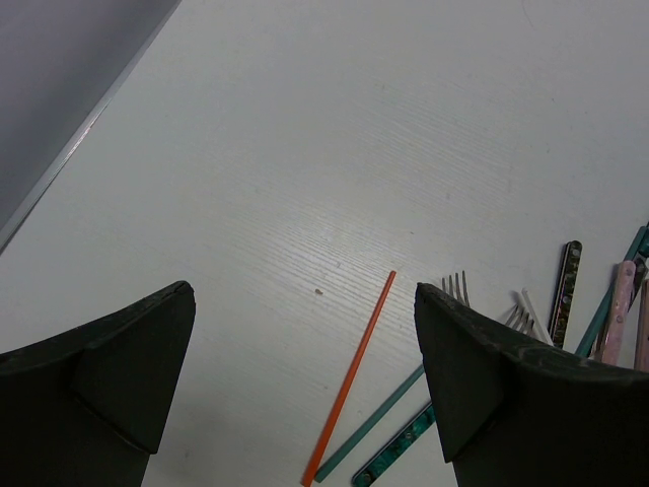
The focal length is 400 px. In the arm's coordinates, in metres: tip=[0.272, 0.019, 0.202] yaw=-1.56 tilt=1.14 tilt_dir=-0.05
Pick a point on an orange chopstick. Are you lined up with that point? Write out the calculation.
Orange chopstick: pixel (341, 400)
Spot straight below the gripper: (281, 324)
Gap right in the image ≈ 0.050 m
Gap up in the image ≈ -0.061 m
Image right, in the arm's axes = (cos(yaw), sin(yaw)) = (cos(-1.56), sin(-1.56)) = (0.011, -1.000)
Image up, in the arm's axes = (-sin(yaw), cos(yaw)) = (1.000, 0.011)
Move = gap right × image right + gap up × image up = 0.050 × (0.011, -1.000) + (-0.061) × (1.000, 0.011) = (-0.060, -0.051) m
Goal = tip + move = (0.272, 0.019) + (-0.060, -0.051) = (0.212, -0.032) m
Distance to move = √((-0.060)² + (-0.051)²) = 0.079 m
Lined up (within 0.02 m)? 0.079 ≥ 0.02, so no
